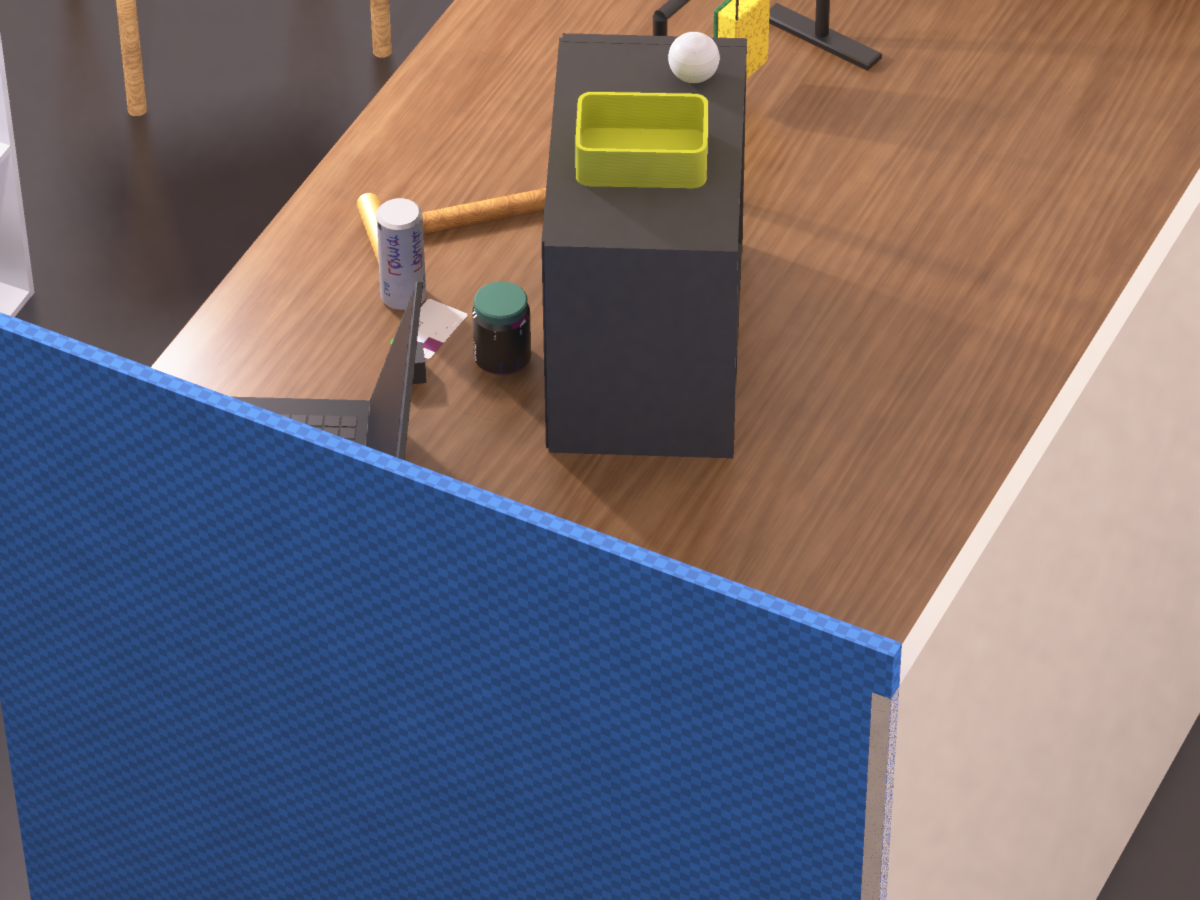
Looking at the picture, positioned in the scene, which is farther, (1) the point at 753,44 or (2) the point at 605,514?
(1) the point at 753,44

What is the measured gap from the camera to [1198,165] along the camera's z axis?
5.42 meters

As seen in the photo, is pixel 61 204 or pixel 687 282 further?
pixel 61 204

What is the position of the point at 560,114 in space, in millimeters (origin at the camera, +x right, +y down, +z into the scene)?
(-44, -372, 5019)

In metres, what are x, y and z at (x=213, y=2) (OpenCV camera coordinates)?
(-0.585, -0.677, 6.857)

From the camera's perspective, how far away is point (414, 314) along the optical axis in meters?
4.97

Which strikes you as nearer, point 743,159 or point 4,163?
point 743,159

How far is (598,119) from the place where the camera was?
4.99 metres

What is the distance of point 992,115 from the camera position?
18.016ft

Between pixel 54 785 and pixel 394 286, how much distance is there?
2.280 feet

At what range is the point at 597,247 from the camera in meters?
4.87

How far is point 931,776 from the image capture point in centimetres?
465.0

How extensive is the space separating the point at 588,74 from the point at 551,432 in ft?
1.32

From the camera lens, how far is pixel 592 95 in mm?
4965

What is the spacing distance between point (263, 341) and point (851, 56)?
0.85 m

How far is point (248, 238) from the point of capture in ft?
21.28

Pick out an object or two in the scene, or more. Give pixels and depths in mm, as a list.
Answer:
- card (437, 325): 5239 mm
- bin (641, 140): 4983 mm

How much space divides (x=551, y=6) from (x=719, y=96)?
65.2cm
